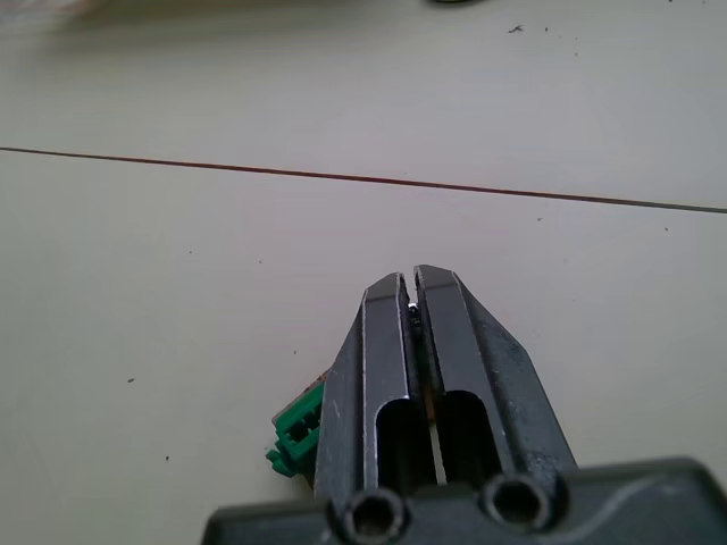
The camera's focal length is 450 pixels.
Question: For this image, determine the depth of the surface at (265, 182). Measure in mm.
Answer: 181

Question: For this image, determine the depth of the surface at (410, 199). Measure in mm.
Answer: 155

Question: For this image, determine the depth of the surface at (353, 409). Measure in mm.
Answer: 64

Question: For this image, determine the depth of the surface at (326, 200). Measure in mm.
Answer: 165

